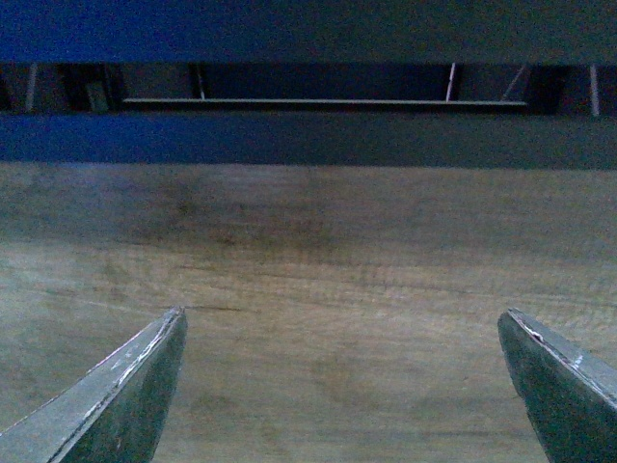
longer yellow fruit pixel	No longer yellow fruit in this image.
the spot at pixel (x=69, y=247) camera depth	235 millimetres.
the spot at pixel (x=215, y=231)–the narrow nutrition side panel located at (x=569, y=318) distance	Not in this picture.
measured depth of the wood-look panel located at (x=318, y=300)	242 millimetres.
